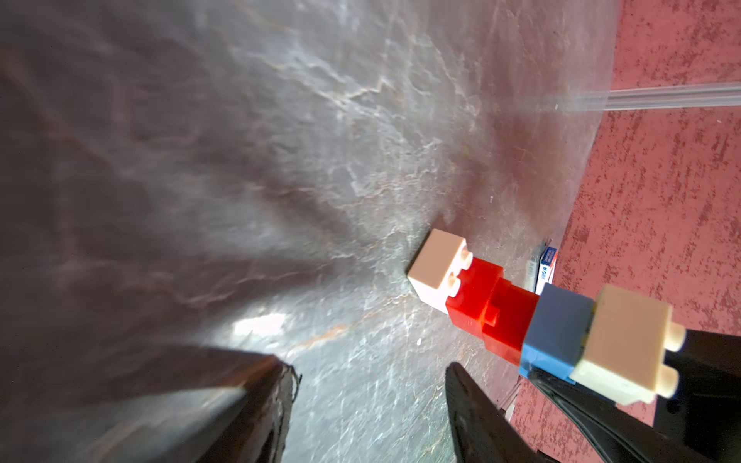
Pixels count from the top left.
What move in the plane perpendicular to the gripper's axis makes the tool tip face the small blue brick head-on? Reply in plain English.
Move the gripper 8.7 cm to the right and 0.2 cm up.
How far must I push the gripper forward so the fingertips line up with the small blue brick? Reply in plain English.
Still 2.5 cm.
